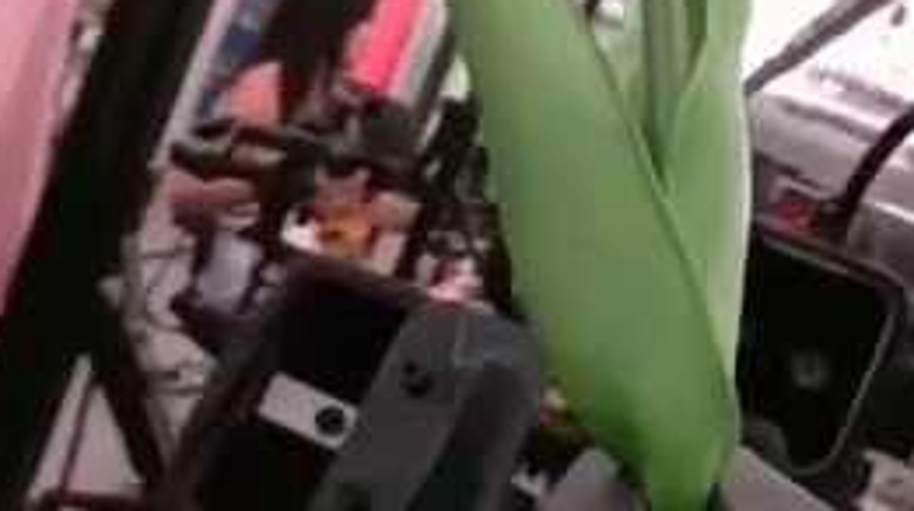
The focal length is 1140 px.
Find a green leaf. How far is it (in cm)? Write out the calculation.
Location: (604, 264)
Opposite edges: (496, 179), (639, 122)
Span in pixels = sqrt((639 - 496)^2 + (179 - 122)^2) = 154 px
True span ≈ 1.4 cm
Depth = focal length * true span / span in pixels = 1140 * 1.4 / 154 = 10.4 cm
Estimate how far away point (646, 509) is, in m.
0.094
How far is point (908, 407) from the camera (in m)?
0.237
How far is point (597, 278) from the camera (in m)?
0.102
